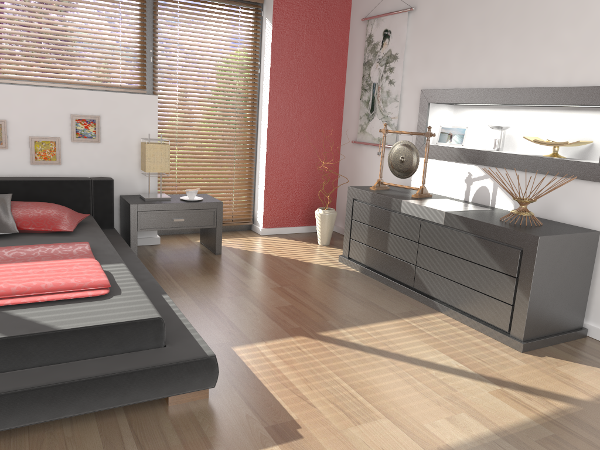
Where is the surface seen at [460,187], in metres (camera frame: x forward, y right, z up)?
(3.74, 1.15, 0.27)

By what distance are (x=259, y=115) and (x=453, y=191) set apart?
6.46 ft

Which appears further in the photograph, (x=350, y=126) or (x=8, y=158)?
(x=350, y=126)

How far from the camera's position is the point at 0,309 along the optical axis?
2019mm

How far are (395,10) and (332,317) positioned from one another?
272 centimetres

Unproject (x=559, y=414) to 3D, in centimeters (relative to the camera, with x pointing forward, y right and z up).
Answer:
(210, 105, -77)

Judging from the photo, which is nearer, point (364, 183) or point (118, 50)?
point (118, 50)

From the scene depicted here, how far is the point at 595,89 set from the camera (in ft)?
9.28

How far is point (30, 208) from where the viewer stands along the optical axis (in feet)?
10.7

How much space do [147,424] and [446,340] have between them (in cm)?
160

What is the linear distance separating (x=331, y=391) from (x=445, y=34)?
2.82 meters

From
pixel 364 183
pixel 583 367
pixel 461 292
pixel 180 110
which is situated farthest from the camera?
pixel 364 183

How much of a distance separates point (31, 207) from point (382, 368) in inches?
93.4

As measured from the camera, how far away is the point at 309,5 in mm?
4620

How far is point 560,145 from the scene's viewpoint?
309 cm

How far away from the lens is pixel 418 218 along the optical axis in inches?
132

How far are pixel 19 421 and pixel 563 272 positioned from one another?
2545 millimetres

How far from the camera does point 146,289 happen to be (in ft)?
8.83

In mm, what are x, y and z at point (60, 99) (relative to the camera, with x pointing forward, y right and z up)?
(3749, -1731, 903)

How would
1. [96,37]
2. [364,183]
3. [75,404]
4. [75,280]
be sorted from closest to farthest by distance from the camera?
[75,404] < [75,280] < [96,37] < [364,183]

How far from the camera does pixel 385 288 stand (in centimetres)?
354

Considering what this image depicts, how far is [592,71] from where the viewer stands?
9.37 ft

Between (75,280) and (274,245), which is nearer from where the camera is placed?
(75,280)
